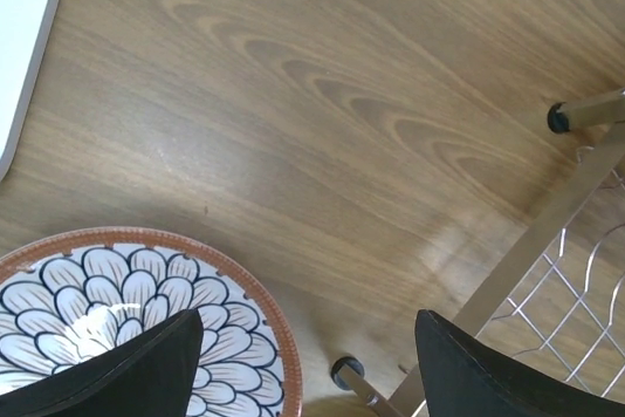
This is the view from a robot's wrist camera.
**The dish rack seen at [589, 300] stays put while the white-and-dark floral plate seen at [69, 296] is moved to it. Is that move closer to the camera or farther from the camera?**
farther

**If the robot picked up the dish rack seen at [589, 300], would it need to carry it left or right to reach the white-and-dark floral plate seen at [69, 296]?**
left

